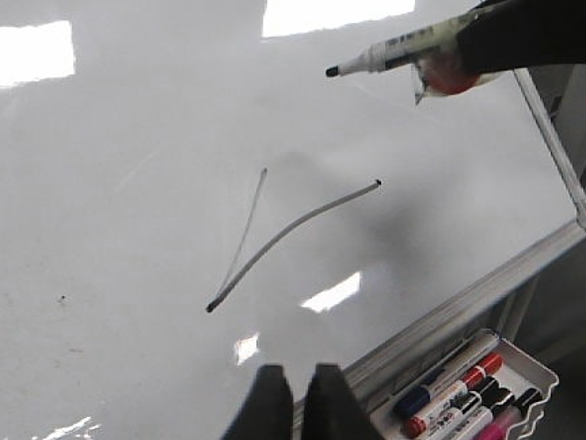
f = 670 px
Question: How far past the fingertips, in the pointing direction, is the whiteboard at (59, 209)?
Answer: 173 mm

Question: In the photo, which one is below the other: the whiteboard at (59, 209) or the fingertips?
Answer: the fingertips

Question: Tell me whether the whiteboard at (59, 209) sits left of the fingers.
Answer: yes

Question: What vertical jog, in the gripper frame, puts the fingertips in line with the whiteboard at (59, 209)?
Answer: down: 23 mm

